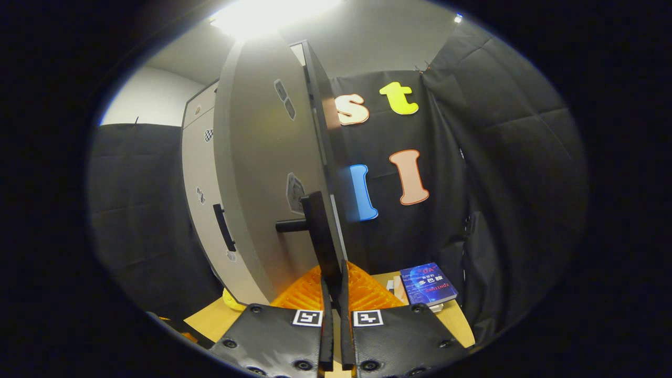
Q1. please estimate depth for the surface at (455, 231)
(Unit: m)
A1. The surface at (455, 231) sits about 0.783 meters away.

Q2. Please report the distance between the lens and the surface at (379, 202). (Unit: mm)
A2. Roughly 832 millimeters.

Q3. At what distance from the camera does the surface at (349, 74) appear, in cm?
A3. Looks like 80.8 centimeters.

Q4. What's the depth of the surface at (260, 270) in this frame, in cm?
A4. Depth: 10.3 centimeters.

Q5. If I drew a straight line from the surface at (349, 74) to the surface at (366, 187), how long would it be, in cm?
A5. Just about 81.0 centimeters.

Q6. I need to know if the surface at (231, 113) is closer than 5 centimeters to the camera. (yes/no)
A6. No

